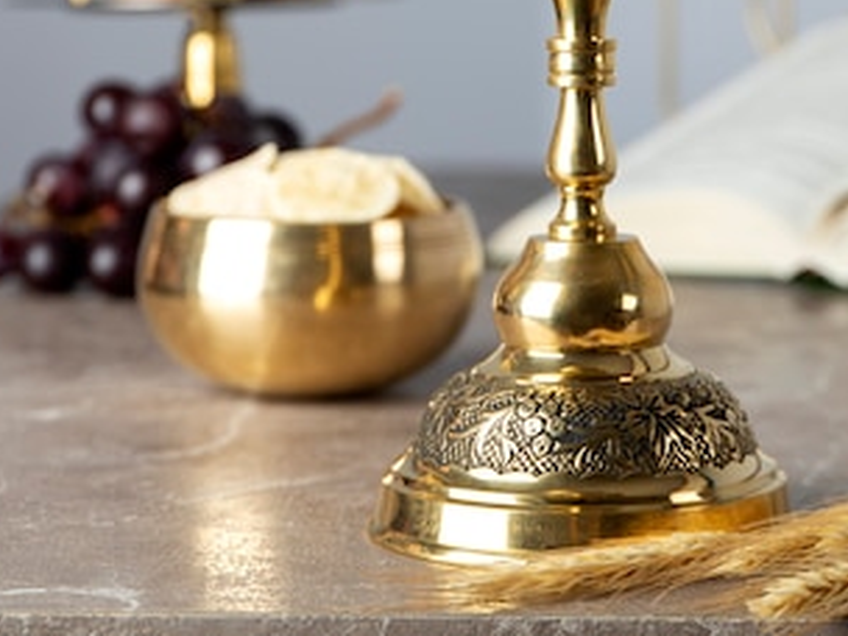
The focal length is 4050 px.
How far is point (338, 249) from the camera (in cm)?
107.3
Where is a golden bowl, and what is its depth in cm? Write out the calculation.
Location: (308, 297)
Opposite edges: (140, 302), (472, 294)
Size in pixels = sqrt((472 - 140)^2 + (302 - 294)^2) = 332 px
Actual size ≈ 8.9 cm
Depth = focal length * actual size / size in pixels = 4050 * 8.9 / 332 = 108.6 cm
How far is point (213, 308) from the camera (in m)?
1.075
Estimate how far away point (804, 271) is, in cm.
128.0
